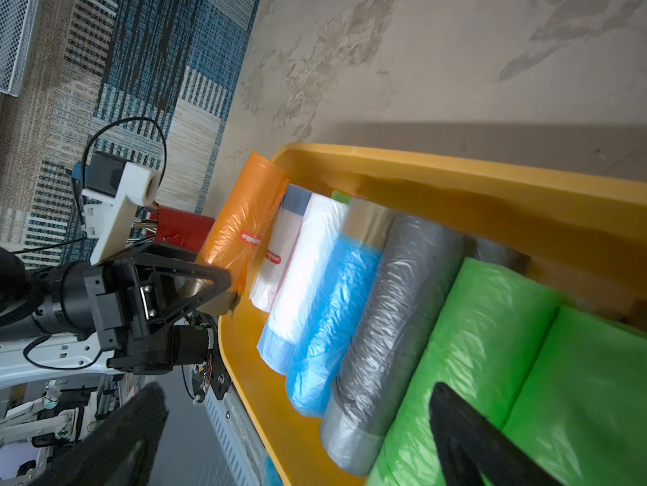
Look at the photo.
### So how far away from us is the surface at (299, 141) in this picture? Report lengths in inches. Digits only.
16.0

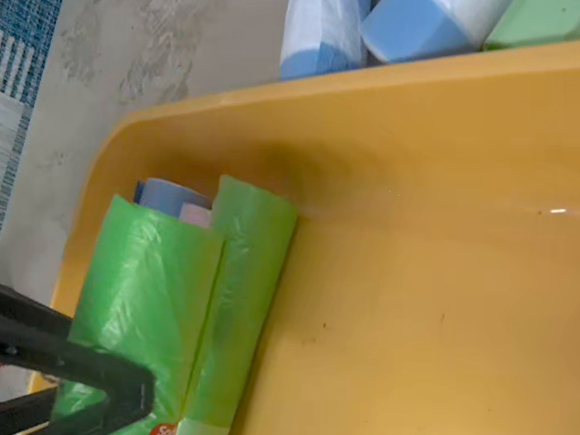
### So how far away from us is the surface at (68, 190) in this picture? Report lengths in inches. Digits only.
22.4

